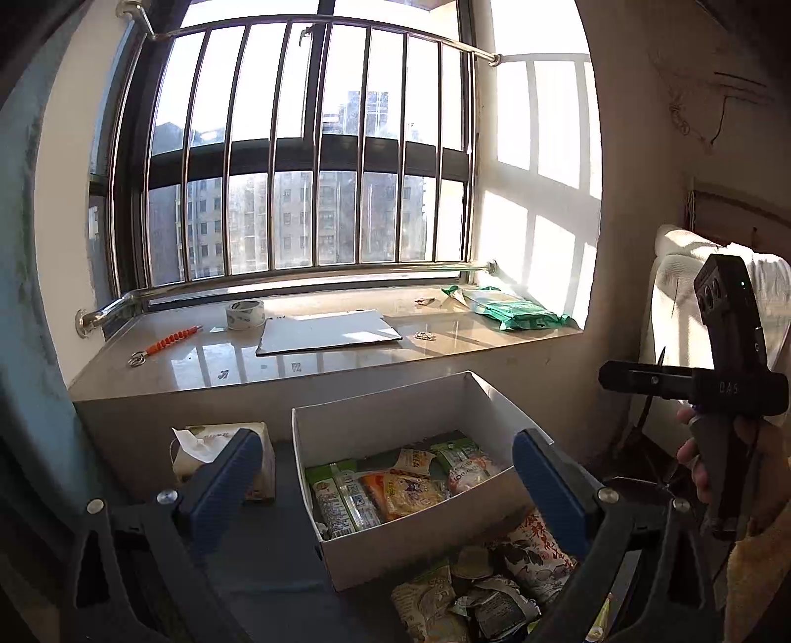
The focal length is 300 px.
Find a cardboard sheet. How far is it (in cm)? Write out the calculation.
Position in the image: (329, 336)
Edge pixels: (261, 338), (389, 326)
Apparent size = √((389 - 261)² + (338 - 326)²) = 129 px
Physical size ≈ 27.4 cm
Depth = focal length × physical size / apparent size = 300 × 27.4 / 129 = 63.7 cm
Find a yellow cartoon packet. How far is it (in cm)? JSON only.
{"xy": [410, 492], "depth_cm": 35.9}
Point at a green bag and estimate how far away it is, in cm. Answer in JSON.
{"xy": [514, 311], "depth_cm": 70.9}
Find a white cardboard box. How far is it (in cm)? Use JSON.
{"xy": [395, 539], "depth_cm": 23.9}
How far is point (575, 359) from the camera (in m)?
0.72
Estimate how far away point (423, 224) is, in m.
0.92
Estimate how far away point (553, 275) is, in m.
0.78
